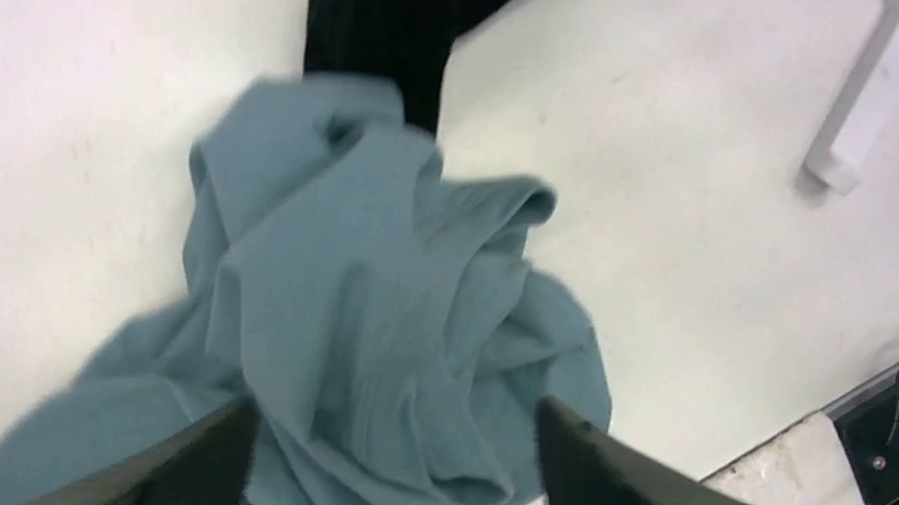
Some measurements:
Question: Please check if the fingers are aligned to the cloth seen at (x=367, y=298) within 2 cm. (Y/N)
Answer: N

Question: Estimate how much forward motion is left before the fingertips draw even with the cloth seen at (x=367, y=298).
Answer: Close to 8.0 cm.

